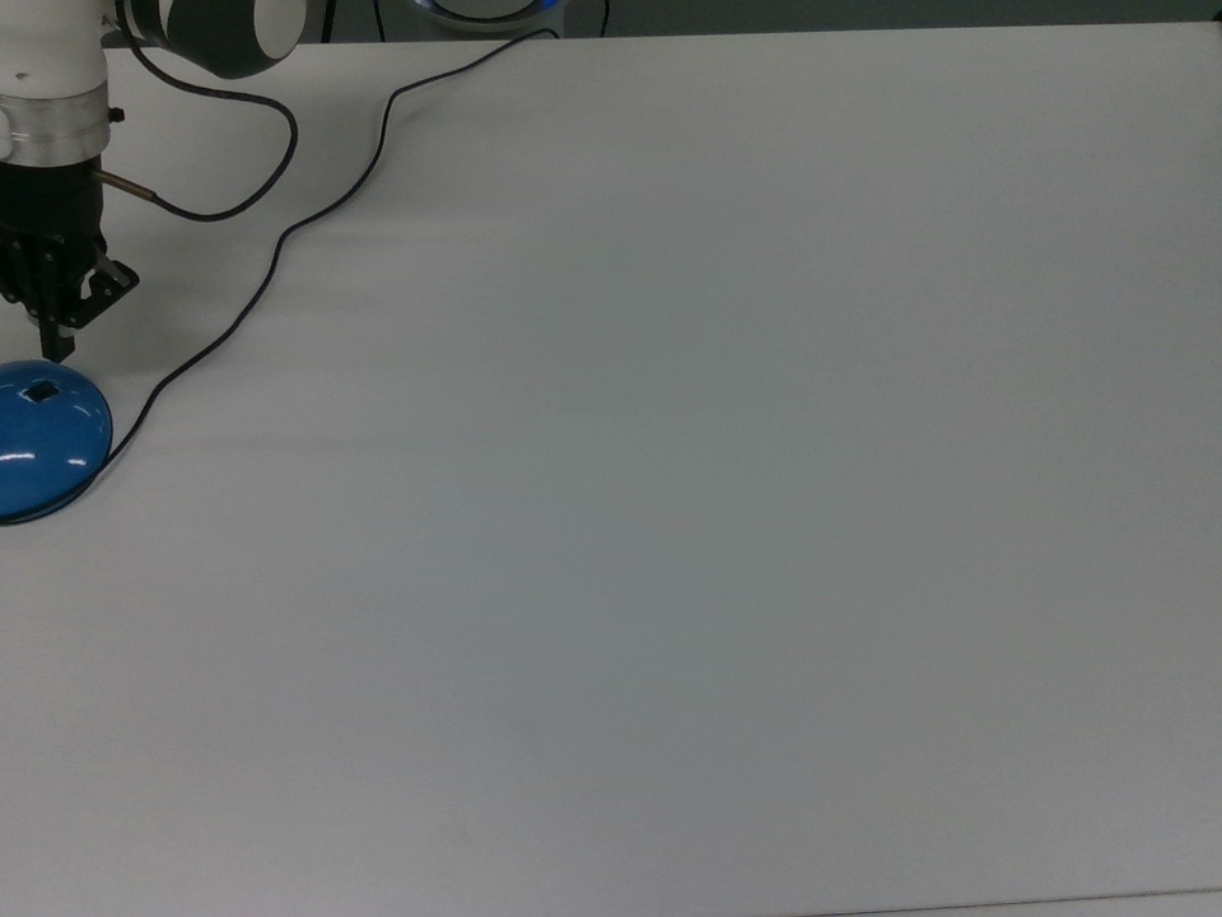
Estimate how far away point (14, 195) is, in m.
0.73
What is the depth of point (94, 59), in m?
0.70
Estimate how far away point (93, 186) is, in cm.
75.7
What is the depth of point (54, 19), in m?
0.66
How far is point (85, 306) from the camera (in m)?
0.81
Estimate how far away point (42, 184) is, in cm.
72.6
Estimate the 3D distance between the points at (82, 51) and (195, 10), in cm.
7.2
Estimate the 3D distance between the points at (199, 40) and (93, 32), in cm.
6.1
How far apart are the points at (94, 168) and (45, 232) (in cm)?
5.3
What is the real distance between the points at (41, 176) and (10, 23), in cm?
10.6
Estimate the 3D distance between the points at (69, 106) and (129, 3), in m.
0.08
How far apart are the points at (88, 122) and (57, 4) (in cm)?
8.0
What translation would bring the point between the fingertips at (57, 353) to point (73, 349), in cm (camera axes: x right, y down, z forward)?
1.5, -0.2, -0.8
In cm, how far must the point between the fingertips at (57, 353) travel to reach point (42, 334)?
2.6
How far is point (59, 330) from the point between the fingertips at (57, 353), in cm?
3.1
